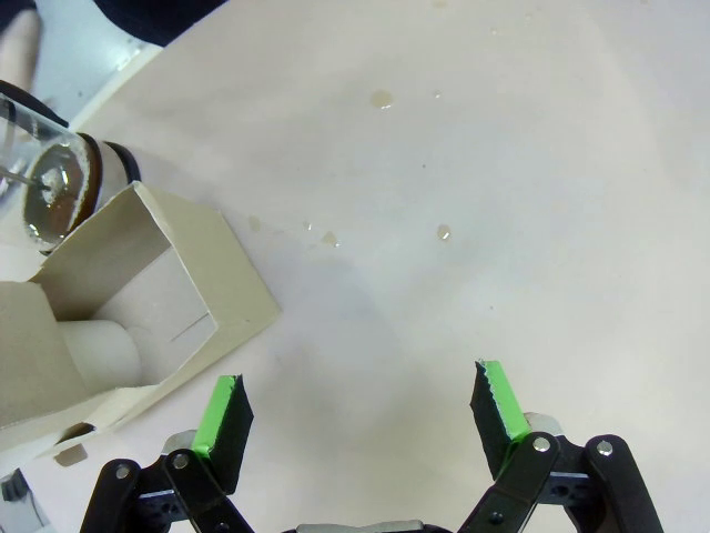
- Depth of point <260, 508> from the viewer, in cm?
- It's roughly 24.4 cm from the lens.
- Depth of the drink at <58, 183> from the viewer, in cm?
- It's roughly 18.6 cm from the lens.
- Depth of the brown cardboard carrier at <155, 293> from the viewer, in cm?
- It's roughly 26.2 cm from the lens.
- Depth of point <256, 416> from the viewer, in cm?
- It's roughly 24.9 cm from the lens.
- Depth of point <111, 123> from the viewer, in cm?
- It's roughly 28.0 cm from the lens.
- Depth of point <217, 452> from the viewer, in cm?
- It's roughly 10.1 cm from the lens.
